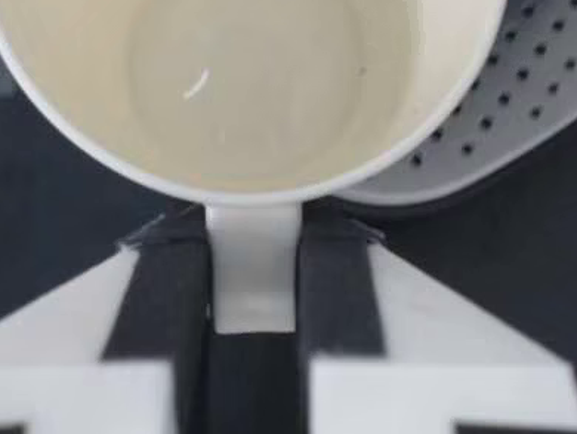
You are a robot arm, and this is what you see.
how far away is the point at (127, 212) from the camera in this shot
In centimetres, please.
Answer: Approx. 29.2 cm
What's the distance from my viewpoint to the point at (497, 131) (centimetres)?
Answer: Approx. 26.6 cm
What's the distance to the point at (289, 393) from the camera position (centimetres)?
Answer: Approx. 28.6 cm
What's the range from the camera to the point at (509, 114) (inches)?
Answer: Approx. 10.5 in
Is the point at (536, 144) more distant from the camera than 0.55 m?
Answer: No
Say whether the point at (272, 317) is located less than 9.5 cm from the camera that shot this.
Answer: No
